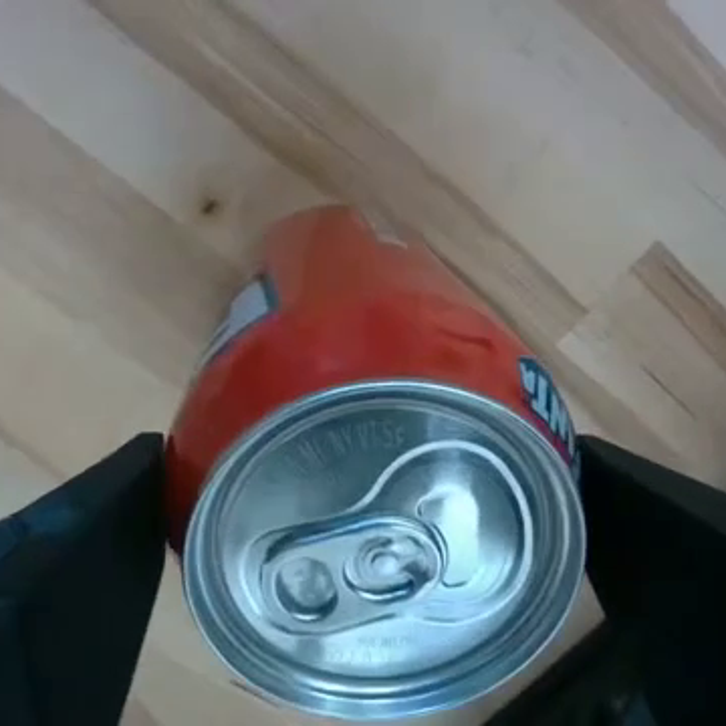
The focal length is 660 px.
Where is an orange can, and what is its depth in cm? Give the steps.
Position in the image: (378, 535)
Edges: (191, 387), (575, 589)
Size in pixels = √((575 − 191)² + (589 − 387)²) = 434 px
True size ≈ 6.1 cm
Depth = focal length × true size / size in pixels = 660 × 6.1 / 434 = 9.3 cm
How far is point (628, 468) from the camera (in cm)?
9.1
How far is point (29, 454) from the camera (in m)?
0.214
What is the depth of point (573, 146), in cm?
18.7
